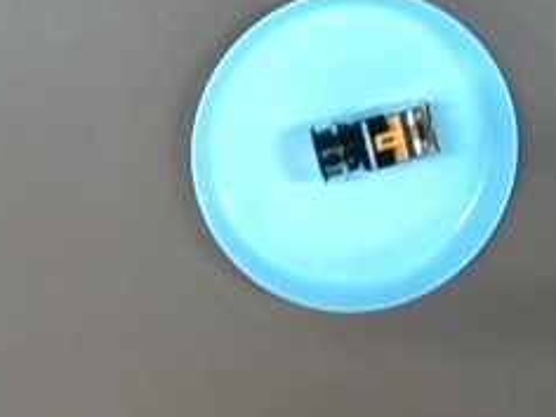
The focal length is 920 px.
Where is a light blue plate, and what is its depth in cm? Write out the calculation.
Pixel: (366, 243)
Endpoints: (192, 150), (517, 150)
Apparent size = 517 - 192 = 325 px
Physical size ≈ 18.6 cm
Depth = focal length · physical size / apparent size = 920 · 18.6 / 325 = 52.7 cm
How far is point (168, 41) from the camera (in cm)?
53.3
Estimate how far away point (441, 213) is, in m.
0.54
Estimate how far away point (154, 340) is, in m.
0.58
